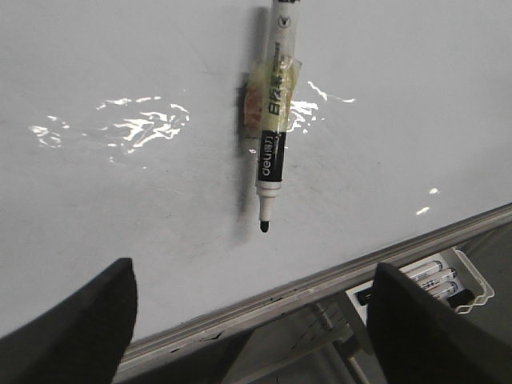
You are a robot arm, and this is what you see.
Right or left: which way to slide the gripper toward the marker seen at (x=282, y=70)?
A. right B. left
A
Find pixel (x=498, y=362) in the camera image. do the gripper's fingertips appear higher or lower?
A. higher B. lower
A
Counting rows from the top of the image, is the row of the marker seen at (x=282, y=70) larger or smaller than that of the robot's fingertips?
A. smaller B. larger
A
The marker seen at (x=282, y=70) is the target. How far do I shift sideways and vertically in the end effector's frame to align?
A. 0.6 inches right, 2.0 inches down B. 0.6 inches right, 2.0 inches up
B
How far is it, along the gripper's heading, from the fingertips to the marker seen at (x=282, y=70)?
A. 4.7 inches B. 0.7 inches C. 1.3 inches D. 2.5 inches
A
